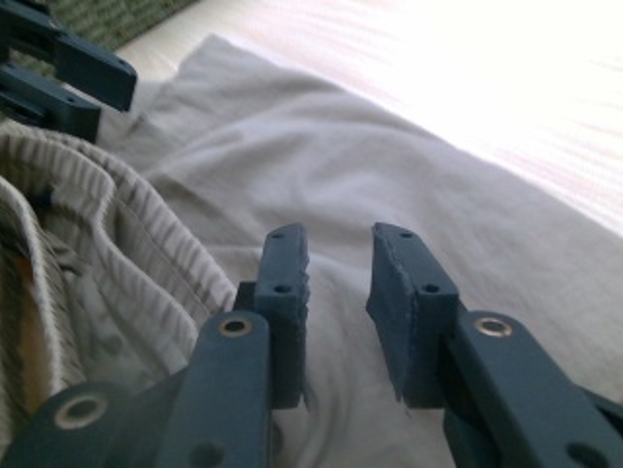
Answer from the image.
Give the 3D distance separating point (460, 168) and point (339, 34). The distance is about 18.5 centimetres.
I'd like the distance from the camera to point (195, 283). 14.9 centimetres.
Between point (339, 34) and point (470, 295), which is nearer the lens? It looks like point (470, 295) is nearer.
Camera-to-point (162, 26) range? 36.1 centimetres or so.
I'd like the distance from the camera to point (460, 168). Somewhere near 16.2 centimetres.
Is point (20, 47) nearer to the point the photo was taken from than point (516, 351)? No
